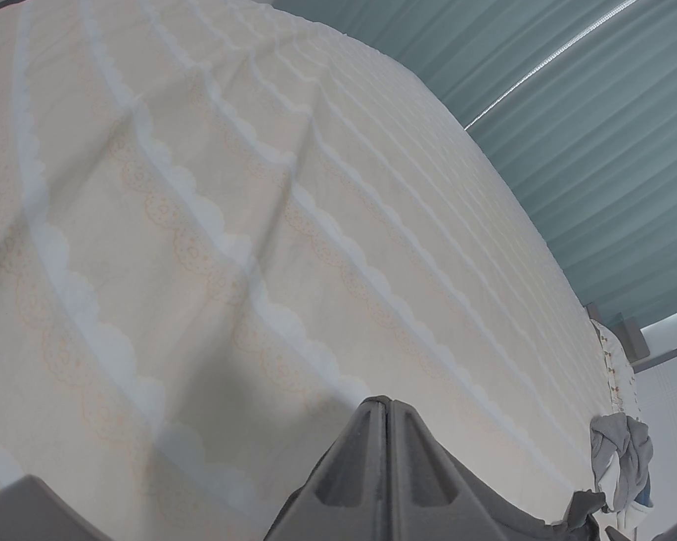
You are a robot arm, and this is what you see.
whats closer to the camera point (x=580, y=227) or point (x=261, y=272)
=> Point (x=261, y=272), by the look of it.
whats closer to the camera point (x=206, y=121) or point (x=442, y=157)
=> Point (x=206, y=121), by the look of it.
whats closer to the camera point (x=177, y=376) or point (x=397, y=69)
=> Point (x=177, y=376), by the look of it.
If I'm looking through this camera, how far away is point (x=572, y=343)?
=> Its depth is about 464 millimeters.
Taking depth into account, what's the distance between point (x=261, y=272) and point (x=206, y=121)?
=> Approximately 130 millimeters.
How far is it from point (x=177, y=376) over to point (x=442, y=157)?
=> Around 509 millimeters.
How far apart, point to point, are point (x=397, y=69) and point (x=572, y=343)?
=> approx 969 millimeters
